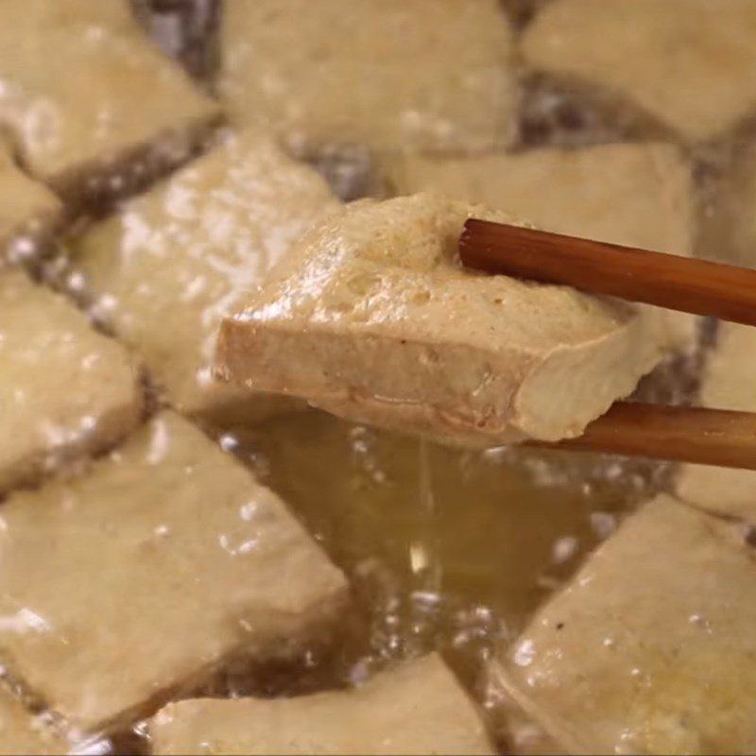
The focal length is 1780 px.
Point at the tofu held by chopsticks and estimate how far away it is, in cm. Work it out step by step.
Location: (432, 334)
Edges: (247, 303), (651, 368)
Apparent size = √((651 − 247)² + (368 − 303)²) = 409 px
Real size ≈ 5.0 cm
Distance = focal length × real size / apparent size = 1780 × 5.0 / 409 = 21.8 cm
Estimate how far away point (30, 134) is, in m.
0.285
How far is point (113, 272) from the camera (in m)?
0.274
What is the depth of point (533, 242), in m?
0.225
